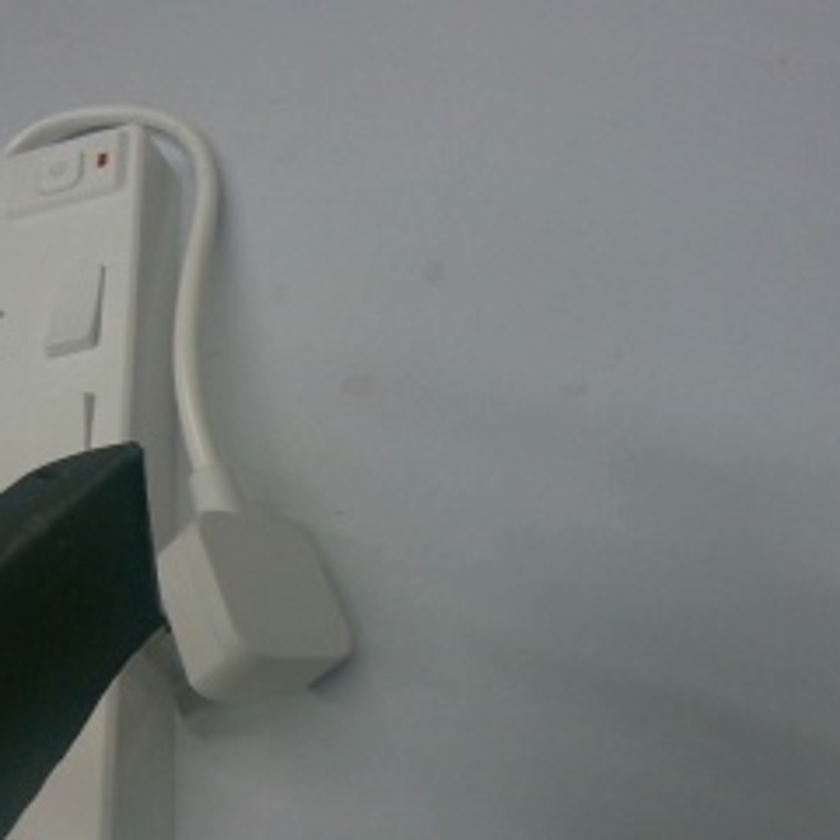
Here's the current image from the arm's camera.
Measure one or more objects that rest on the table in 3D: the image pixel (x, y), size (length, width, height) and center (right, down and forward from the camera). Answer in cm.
1. white power plug: [250, 603], [20.1, 5.2, 3.7], [-6.2, -2.3, 20.7] cm

